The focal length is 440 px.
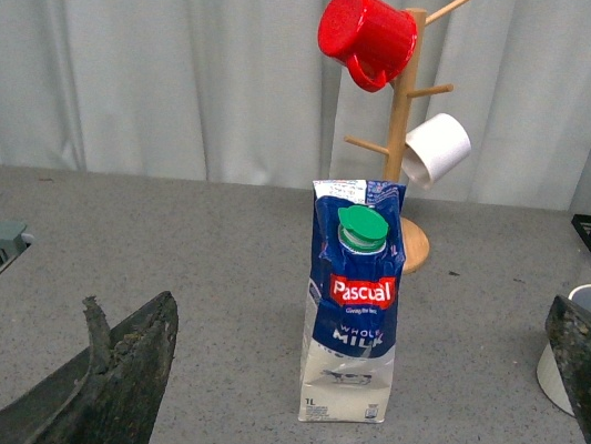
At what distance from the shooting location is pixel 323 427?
14.63 inches

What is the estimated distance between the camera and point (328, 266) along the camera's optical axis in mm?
277

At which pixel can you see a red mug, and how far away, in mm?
[365, 34], 393 mm

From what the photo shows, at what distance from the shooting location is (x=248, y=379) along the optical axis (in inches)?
16.16

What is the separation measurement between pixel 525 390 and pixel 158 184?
575 millimetres

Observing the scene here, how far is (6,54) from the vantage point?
2.160ft

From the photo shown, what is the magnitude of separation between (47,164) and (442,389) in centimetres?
69.3

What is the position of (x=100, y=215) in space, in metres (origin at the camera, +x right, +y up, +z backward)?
(-0.274, 0.008, -0.635)

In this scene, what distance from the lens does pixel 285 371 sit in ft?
1.377

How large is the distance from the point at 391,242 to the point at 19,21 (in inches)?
25.14

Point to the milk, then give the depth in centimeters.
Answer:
(352, 310), 28.0 centimeters

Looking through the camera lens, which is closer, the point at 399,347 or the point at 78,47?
the point at 399,347

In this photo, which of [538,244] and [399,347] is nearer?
[399,347]

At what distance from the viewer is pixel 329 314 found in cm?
29.3

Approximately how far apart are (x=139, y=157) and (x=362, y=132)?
35.7 centimetres

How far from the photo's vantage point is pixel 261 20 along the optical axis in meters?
0.592

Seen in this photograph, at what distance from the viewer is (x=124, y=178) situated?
2.393ft

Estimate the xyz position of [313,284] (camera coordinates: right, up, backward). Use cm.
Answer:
(1.4, -4.7, -33.3)
